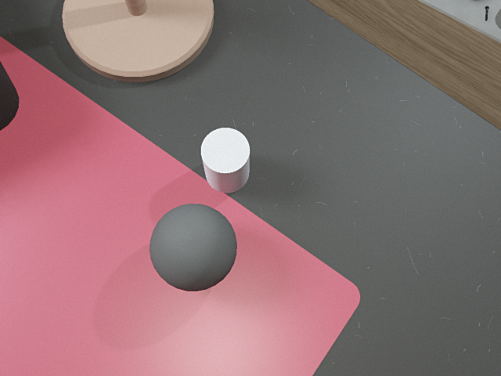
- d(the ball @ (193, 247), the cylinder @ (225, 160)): 6 cm
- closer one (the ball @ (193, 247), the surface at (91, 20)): the ball @ (193, 247)
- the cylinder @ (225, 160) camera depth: 36 cm
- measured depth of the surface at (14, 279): 38 cm
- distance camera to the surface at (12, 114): 41 cm
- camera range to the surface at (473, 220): 39 cm
